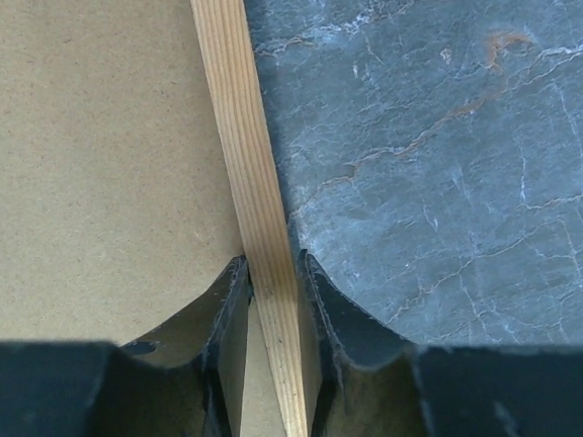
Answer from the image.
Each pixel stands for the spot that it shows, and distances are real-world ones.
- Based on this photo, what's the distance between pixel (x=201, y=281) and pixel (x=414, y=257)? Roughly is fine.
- ~81 millimeters.
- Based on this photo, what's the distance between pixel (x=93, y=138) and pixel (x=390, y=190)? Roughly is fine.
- ~105 millimeters.
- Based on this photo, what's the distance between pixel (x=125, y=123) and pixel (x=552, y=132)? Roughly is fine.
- ~155 millimeters.
